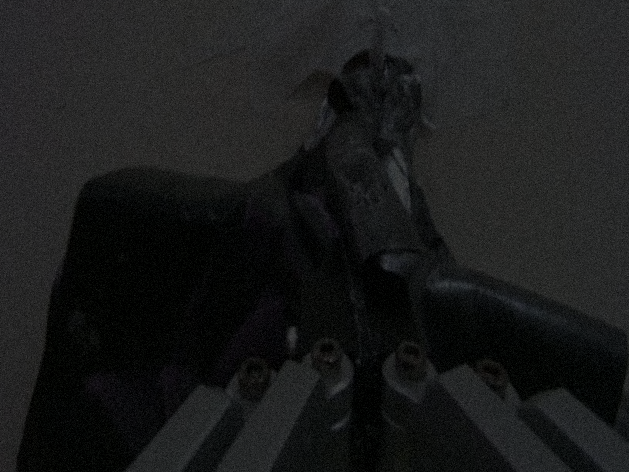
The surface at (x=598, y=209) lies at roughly 8.0 inches from the camera.
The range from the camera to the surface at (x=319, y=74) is 8.8 inches.
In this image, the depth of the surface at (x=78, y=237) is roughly 6.2 inches.
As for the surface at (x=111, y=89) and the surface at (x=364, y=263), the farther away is the surface at (x=111, y=89).
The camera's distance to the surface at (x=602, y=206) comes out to 8.0 inches.
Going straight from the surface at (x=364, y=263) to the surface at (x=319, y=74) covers 5.3 inches.
